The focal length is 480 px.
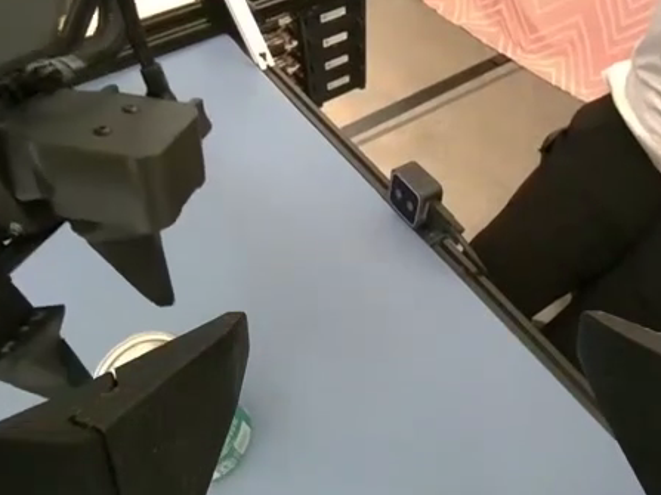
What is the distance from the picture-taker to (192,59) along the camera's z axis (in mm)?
634

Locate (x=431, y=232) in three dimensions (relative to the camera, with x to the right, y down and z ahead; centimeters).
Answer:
(9.6, -1.4, 44.9)

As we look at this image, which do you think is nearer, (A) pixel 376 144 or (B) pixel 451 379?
(B) pixel 451 379

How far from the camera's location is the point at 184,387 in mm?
79

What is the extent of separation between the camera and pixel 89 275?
1.500 ft

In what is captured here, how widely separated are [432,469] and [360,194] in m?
0.270

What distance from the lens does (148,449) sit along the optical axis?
0.229 ft

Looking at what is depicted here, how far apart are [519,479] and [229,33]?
0.622 metres

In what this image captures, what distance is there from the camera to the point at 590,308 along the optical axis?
0.594 meters

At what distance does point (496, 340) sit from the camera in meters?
0.390

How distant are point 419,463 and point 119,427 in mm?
320

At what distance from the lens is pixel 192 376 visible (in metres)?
0.082

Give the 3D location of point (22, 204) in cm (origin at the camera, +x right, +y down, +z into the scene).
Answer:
(-11.3, -1.6, 18.5)

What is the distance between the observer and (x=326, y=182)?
506mm

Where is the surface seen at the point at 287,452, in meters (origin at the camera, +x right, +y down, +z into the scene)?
(-0.031, 0.151, 0.352)

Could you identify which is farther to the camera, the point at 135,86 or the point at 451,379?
the point at 135,86

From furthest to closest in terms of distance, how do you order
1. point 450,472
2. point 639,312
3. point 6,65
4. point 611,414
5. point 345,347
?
point 639,312 → point 345,347 → point 450,472 → point 6,65 → point 611,414

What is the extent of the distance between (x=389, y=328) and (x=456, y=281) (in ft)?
0.255

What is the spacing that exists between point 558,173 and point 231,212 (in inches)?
17.78

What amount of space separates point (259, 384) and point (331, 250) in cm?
14.1

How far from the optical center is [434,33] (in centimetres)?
200.5

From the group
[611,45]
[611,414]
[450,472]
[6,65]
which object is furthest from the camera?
[611,45]

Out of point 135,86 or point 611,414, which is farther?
point 135,86
